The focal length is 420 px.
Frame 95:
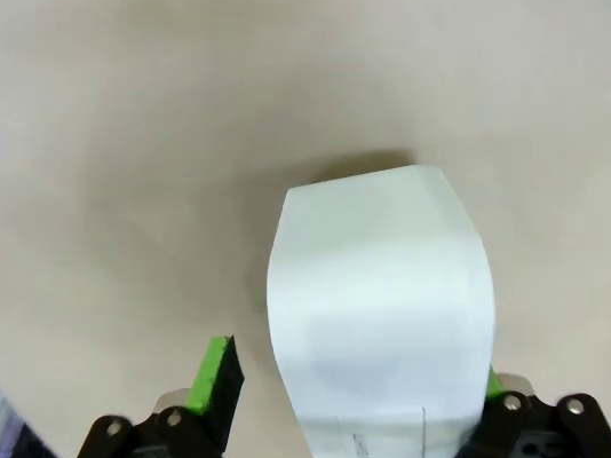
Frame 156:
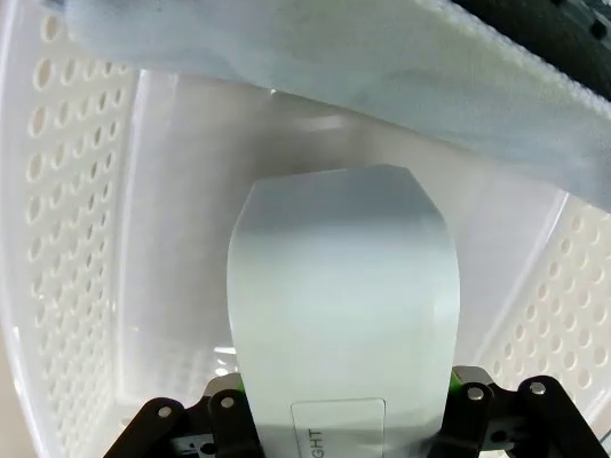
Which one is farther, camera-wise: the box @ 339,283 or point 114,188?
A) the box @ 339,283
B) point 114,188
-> B
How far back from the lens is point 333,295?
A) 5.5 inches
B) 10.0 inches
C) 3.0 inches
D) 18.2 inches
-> C
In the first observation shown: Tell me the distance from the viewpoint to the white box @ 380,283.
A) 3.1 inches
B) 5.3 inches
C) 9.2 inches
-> A
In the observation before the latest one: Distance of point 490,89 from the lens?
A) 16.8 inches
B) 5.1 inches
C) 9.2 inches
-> B
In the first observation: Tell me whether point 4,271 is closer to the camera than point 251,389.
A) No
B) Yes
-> B
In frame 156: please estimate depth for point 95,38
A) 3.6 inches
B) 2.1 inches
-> A
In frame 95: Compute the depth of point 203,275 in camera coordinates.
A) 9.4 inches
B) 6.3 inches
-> B
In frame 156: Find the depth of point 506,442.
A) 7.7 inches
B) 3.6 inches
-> B
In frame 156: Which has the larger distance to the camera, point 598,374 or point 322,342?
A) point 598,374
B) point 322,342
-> A
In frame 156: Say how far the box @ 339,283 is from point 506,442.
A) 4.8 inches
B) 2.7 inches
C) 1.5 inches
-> B
